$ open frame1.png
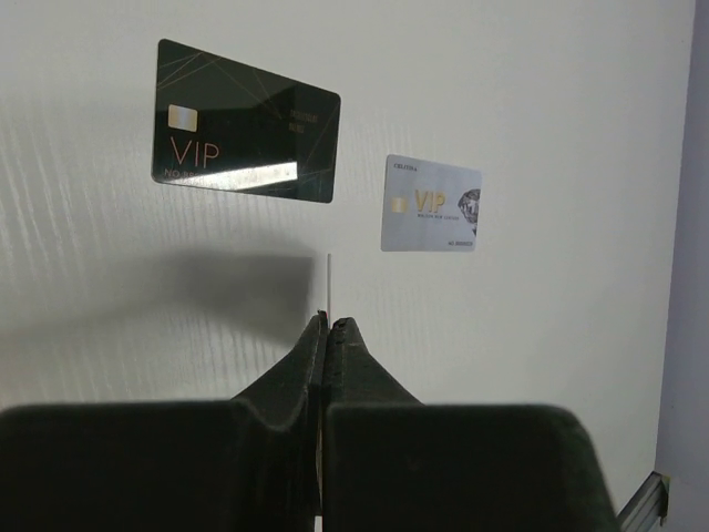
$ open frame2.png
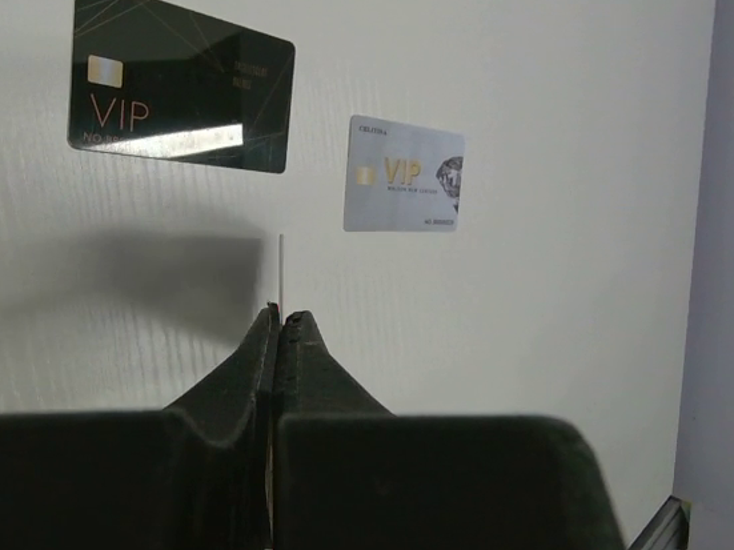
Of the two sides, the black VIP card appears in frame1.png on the left.
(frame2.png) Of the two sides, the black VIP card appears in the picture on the left.
